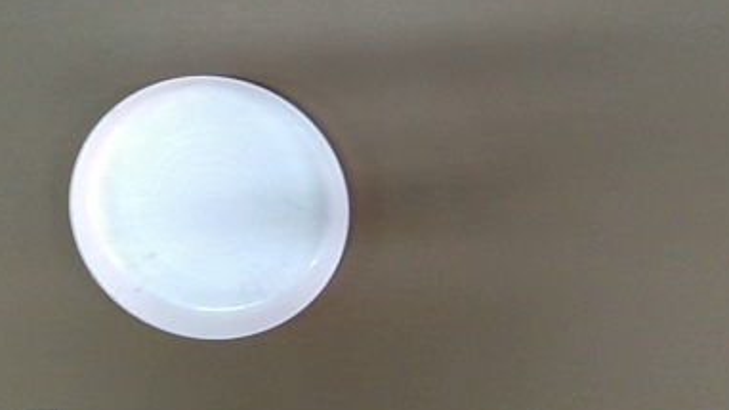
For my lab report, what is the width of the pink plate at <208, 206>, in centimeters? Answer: 19 cm
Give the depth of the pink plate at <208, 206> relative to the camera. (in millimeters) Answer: 507 mm
